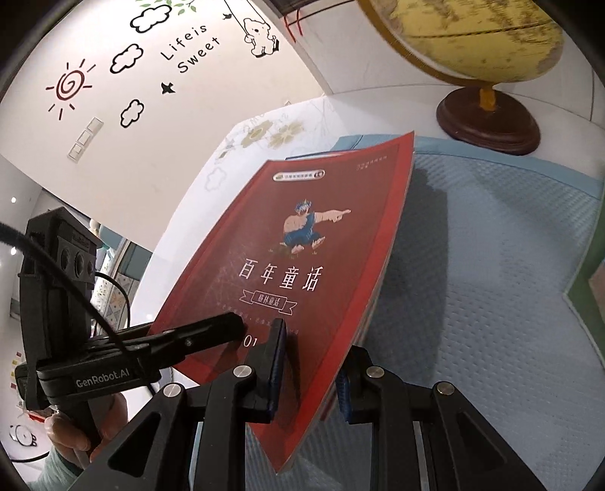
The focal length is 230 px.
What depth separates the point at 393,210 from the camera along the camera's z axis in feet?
0.438

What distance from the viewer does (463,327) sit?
0.124 m

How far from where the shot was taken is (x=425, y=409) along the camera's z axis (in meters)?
0.063

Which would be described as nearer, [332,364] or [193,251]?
[332,364]

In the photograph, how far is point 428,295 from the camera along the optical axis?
0.146 m

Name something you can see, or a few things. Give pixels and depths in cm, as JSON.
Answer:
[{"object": "light-blue mat", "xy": [473, 246], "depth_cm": 13.9}, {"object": "red book", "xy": [303, 246], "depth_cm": 16.1}]

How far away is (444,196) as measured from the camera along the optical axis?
165mm

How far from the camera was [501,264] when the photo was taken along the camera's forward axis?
0.401 feet

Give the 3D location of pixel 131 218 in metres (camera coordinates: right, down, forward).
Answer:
(-0.992, -0.274, 1.044)

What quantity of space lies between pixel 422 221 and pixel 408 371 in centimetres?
11.4

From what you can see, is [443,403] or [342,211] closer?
[443,403]

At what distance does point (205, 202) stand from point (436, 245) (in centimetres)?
42.0

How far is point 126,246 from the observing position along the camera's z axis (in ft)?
3.752

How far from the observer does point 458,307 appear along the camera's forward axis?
0.131 m

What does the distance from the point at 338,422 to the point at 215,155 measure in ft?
2.043

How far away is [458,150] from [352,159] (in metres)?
0.113

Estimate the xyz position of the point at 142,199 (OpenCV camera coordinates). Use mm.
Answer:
(-926, -382, 1062)

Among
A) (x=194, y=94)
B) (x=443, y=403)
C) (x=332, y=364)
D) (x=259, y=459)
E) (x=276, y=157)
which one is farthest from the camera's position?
(x=194, y=94)
